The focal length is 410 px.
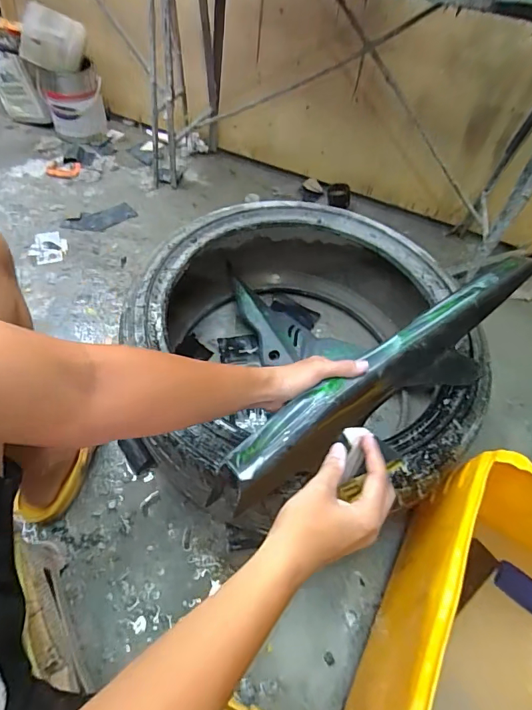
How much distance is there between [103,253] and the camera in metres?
0.98

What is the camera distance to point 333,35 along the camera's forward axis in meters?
0.91

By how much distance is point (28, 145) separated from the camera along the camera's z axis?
1.17 meters

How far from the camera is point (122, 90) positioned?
4.034 feet

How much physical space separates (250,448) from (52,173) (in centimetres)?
109.4

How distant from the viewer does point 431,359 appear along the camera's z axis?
0.55 meters

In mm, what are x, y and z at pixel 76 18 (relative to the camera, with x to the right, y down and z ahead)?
(-510, -906, 1005)

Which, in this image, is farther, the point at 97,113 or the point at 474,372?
the point at 97,113

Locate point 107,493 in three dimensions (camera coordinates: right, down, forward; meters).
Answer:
(-0.267, 0.226, 0.697)

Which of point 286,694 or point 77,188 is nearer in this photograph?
point 286,694

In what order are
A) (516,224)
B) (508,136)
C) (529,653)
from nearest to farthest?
(529,653) < (508,136) < (516,224)

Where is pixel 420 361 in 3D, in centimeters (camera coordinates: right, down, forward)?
(19.4, 0.4, 53.7)

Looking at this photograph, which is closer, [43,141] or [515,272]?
[515,272]

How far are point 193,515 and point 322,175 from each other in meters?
1.04

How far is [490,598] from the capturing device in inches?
24.64

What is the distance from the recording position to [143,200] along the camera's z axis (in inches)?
44.05

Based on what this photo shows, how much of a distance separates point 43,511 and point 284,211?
2.189 ft

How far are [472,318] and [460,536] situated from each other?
278 millimetres

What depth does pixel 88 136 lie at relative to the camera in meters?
1.22

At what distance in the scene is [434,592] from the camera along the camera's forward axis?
491 mm

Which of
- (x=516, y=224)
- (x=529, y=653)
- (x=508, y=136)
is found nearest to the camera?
(x=529, y=653)

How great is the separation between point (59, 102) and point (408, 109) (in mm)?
976

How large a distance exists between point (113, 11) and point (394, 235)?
2.876ft
